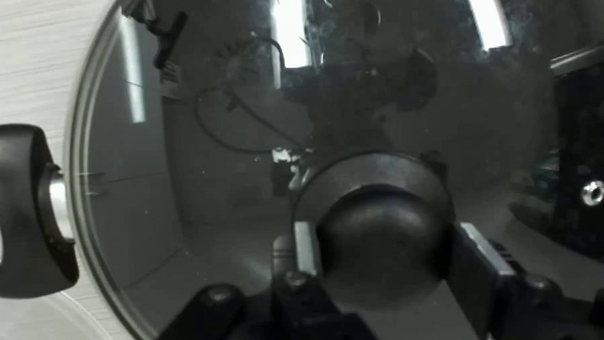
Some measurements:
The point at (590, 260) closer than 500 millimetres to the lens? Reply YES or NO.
YES
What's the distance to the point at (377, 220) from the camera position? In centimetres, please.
Approx. 15.5 centimetres
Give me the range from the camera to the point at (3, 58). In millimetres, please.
Approx. 289 millimetres
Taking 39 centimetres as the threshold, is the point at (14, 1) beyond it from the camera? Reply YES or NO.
NO
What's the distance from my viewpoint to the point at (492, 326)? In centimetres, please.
Approx. 13.5 centimetres
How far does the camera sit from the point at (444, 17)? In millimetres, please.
Approx. 203 millimetres
